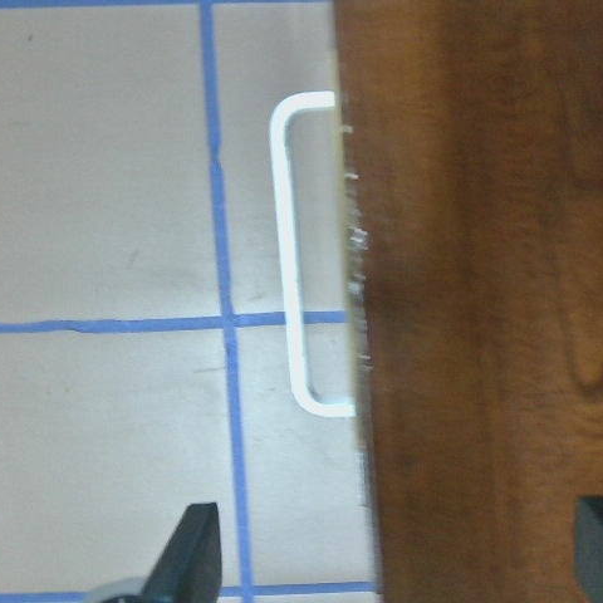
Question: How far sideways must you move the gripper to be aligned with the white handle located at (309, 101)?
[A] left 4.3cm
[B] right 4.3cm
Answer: A

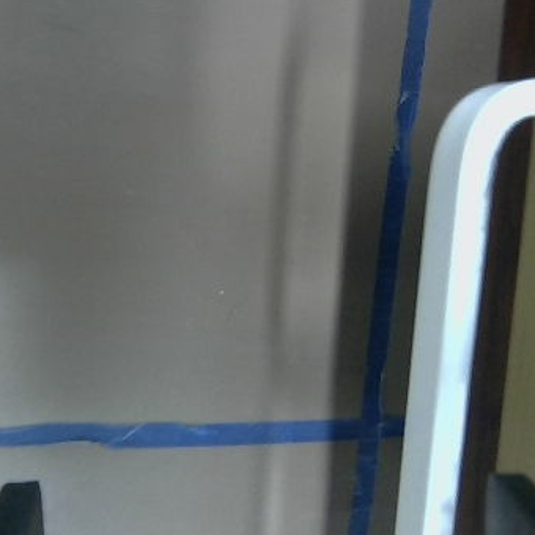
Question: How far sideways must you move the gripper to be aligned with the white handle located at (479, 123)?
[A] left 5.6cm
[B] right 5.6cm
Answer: B

